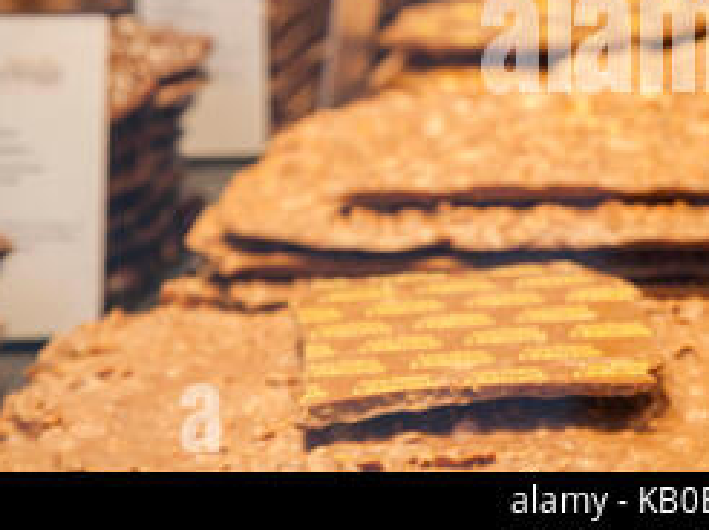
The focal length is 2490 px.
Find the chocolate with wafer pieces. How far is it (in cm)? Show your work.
Location: (468, 341)
Endpoints: (304, 352), (649, 329)
Apparent size = sqrt((649 - 304)**2 + (352 - 329)**2) = 346 px
Real size ~ 12.6 cm
Depth = focal length * real size / apparent size = 2490 * 12.6 / 346 = 90.7 cm
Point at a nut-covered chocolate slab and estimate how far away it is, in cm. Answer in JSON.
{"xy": [514, 162], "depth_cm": 103.2}
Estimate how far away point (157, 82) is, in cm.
112.1
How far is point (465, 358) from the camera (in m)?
0.893
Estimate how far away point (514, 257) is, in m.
0.974
